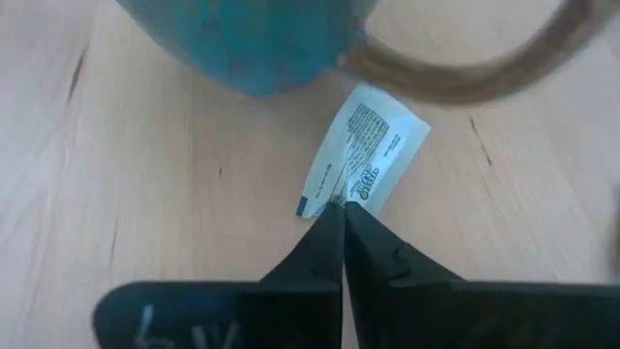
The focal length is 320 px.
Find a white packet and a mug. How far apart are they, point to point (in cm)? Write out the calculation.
White packet: pixel (375, 136), depth: about 11.3 cm
Mug: pixel (262, 44), depth: about 8.7 cm
Difference in the image plane: about 4.3 cm
Depth difference = 11.3 - 8.7 = 2.6 cm
Straight-line distance = sqrt(difference in the image plane^2 + depth difference^2) = sqrt(4.3^2 + 2.6^2) = 5.0 cm
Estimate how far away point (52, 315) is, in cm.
9.8
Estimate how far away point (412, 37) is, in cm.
14.3
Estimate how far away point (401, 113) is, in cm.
11.3
